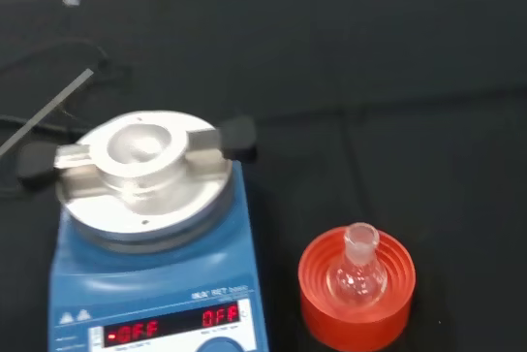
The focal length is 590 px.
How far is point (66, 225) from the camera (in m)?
0.50
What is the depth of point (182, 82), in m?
0.73
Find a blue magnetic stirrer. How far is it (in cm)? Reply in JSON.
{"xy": [154, 273], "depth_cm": 46.7}
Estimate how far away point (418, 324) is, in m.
0.50
